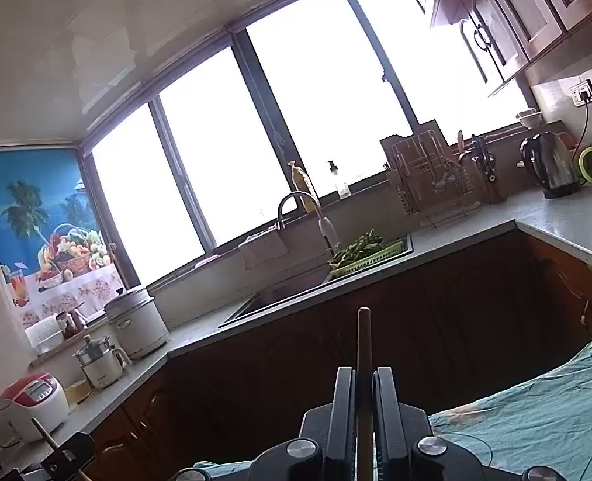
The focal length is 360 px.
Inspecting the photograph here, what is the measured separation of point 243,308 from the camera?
4.740 ft

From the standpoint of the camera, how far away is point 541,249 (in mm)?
738

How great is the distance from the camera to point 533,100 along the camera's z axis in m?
1.352

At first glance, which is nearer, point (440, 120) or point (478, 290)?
point (478, 290)

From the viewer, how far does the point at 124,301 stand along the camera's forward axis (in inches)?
55.78

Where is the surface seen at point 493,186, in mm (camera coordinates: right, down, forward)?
(736, -223, 1208)

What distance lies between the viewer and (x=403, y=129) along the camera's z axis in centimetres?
156.3

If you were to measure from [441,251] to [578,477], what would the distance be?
0.822 m

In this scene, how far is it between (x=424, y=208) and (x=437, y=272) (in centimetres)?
40.5

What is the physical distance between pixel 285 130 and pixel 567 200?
1273mm

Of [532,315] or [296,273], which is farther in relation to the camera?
[296,273]

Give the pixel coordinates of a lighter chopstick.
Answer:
(364, 351)

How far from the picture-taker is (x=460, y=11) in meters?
1.147

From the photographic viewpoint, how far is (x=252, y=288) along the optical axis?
1.718m

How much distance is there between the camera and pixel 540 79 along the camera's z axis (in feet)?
3.945

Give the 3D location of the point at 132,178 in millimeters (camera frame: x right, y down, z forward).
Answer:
(-988, -387, 1990)

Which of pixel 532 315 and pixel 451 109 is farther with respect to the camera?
pixel 451 109

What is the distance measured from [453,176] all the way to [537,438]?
1149mm
